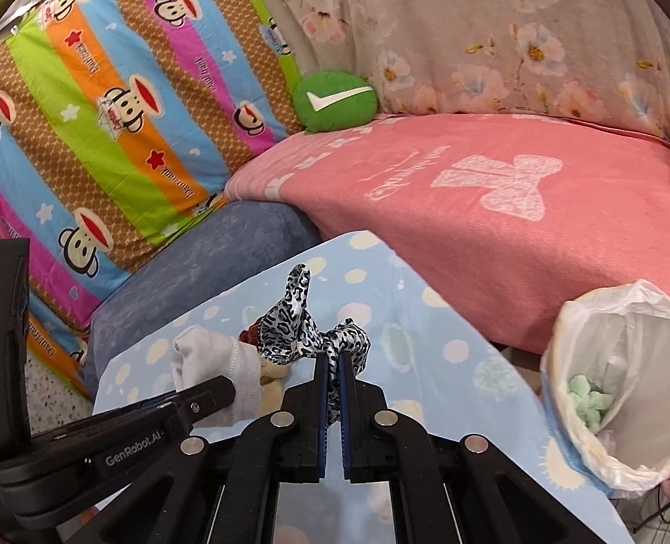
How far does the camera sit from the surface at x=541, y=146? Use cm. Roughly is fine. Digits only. 50
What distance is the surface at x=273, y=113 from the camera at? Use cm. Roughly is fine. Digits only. 106
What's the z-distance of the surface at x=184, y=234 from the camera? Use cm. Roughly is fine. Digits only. 95
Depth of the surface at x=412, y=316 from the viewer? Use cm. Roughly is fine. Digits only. 34
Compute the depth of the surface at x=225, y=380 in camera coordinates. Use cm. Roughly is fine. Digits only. 16
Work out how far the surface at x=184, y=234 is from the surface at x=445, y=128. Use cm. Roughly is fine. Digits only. 94
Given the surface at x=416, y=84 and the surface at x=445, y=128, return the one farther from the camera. surface at x=416, y=84
